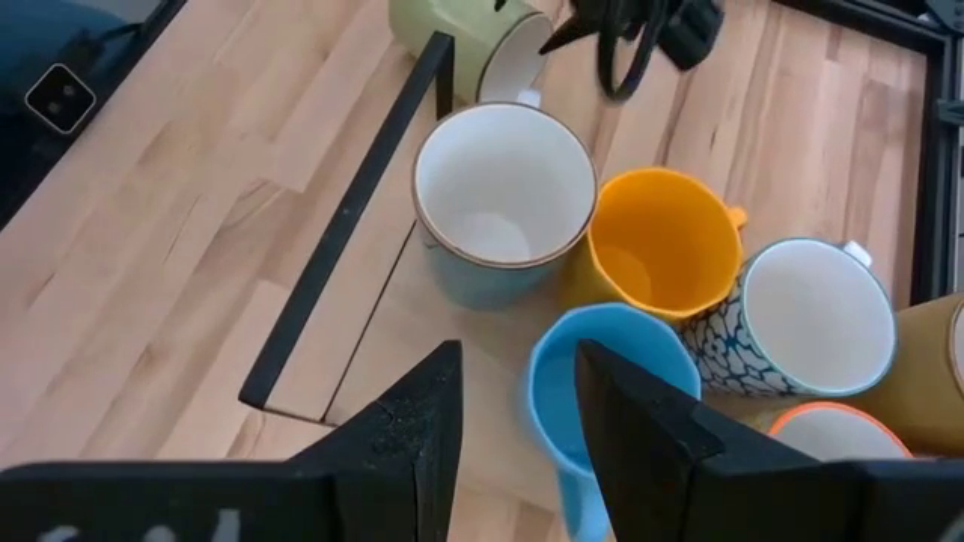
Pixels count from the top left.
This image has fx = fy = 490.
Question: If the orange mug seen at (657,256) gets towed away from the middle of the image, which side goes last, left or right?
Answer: left

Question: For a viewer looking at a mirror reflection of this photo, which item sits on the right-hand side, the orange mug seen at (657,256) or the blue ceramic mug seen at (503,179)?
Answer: the blue ceramic mug

